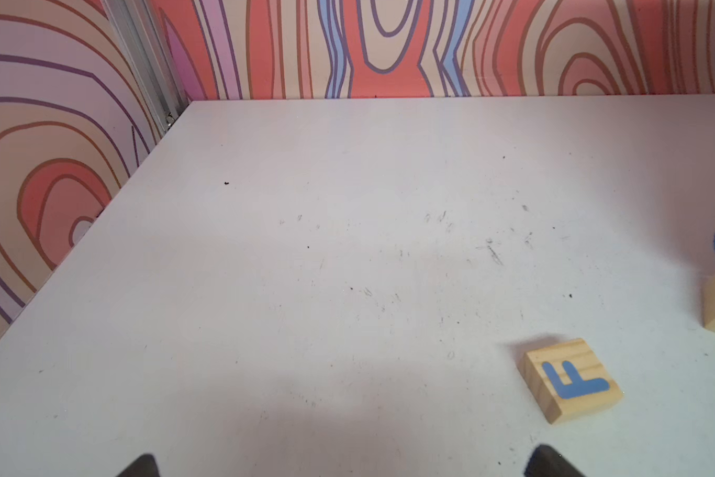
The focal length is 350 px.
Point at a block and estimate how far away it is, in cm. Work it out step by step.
Position in the image: (573, 387)
Opposite edges: (535, 398), (599, 362)
Span in pixels = sqrt((599 - 535)**2 + (398 - 362)**2) = 73 px
Real span ~ 3.3 cm
Depth = focal length * real span / span in pixels = 350 * 3.3 / 73 = 15.8 cm
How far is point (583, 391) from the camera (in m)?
0.15
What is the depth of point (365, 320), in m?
0.20
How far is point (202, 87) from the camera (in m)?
0.42
